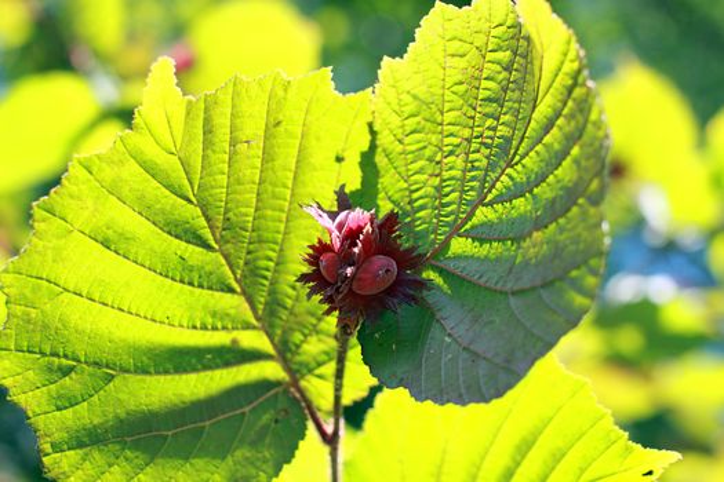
Question: Please report the distance between the lens and the red hazelnut at pixel (x=374, y=276).
Answer: Close to 44.9 cm.

Question: what depth is the fuzzy red bract at pixel (x=360, y=263) at
Answer: 44.9 cm, roughly.

Question: For this image, determine the depth of pixel (x=479, y=171).
Answer: It's roughly 48.3 cm from the lens.

Question: Tell me how far into the scene the leaf midrib at pixel (x=230, y=270) sits, measured from the camera.
Answer: About 49.9 cm from the camera.

Question: So how far is the fuzzy red bract at pixel (x=360, y=263) from the red hazelnut at pixel (x=374, y=276)?
Answer: 0.5 cm

Question: Is the camera more than 70 cm away from pixel (x=301, y=134)? (Y/N)
Answer: N.

Question: Give me the depth of pixel (x=499, y=365).
Answer: Close to 48.0 cm.

Question: From the leaf midrib at pixel (x=230, y=270), how far is pixel (x=479, y=171)?
Answer: roughly 8.6 cm

